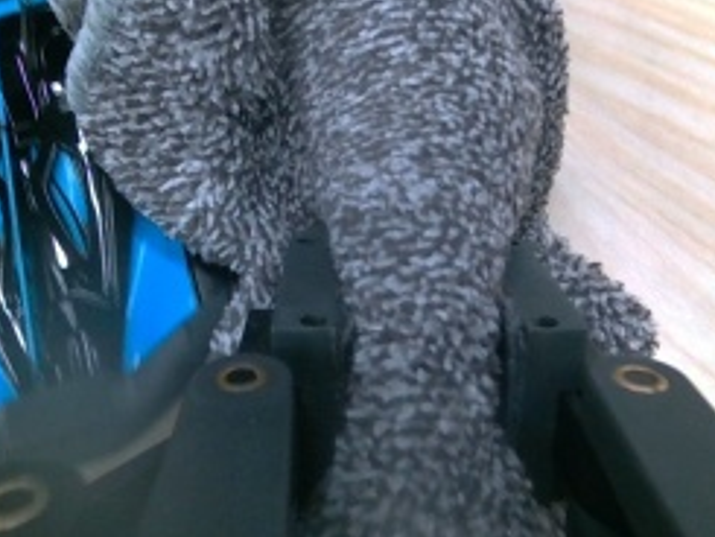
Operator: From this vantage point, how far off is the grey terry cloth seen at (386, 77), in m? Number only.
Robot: 0.079
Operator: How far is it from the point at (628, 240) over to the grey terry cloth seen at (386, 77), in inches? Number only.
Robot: 3.0
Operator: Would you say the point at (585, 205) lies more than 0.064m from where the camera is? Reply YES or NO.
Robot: YES
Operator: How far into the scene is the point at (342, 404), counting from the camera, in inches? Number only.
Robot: 2.7
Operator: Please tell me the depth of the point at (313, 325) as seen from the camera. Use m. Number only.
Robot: 0.069
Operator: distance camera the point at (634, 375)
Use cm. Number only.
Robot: 7.1
